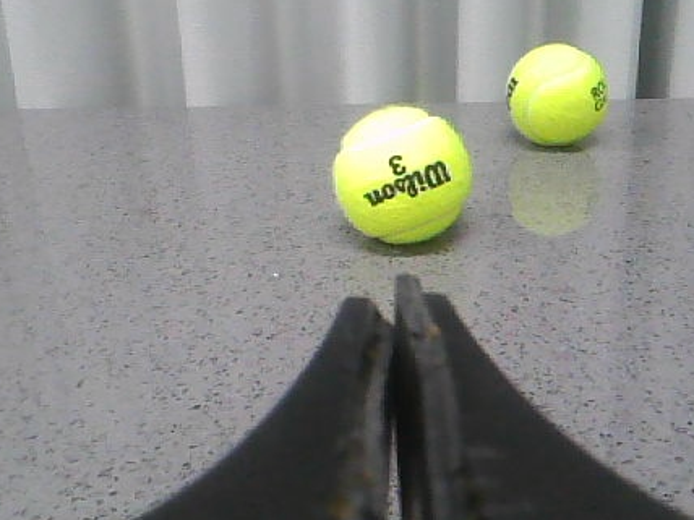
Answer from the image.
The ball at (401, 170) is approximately 6.3 cm in width.
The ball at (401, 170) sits 35.8 cm from the camera.
